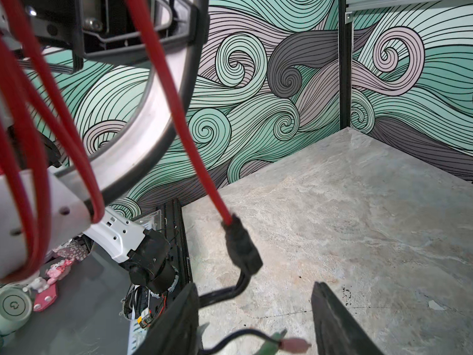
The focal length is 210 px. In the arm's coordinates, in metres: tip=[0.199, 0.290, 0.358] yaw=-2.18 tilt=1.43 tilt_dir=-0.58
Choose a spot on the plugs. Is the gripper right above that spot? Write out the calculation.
Plugs: pixel (293, 345)
Going straight down, the gripper lands: below the image
Offset right in the image: about -0.003 m
Offset up in the image: about 0.095 m
Image right, in the arm's axes = (cos(yaw), sin(yaw)) = (cos(-2.18), sin(-2.18)) = (-0.572, -0.820)
Image up, in the arm's axes = (-sin(yaw), cos(yaw)) = (0.820, -0.572)
Move = offset right * image right + offset up * image up = -0.003 * (-0.572, -0.820) + 0.095 * (0.820, -0.572) = (0.080, -0.052) m
Target = tip + move = (0.199, 0.290) + (0.080, -0.052) = (0.279, 0.238) m
Distance to move = sqrt(0.080^2 + (-0.052)^2) = 0.095 m
Lined up (within 0.02 m)? 0.095 >= 0.02, so no
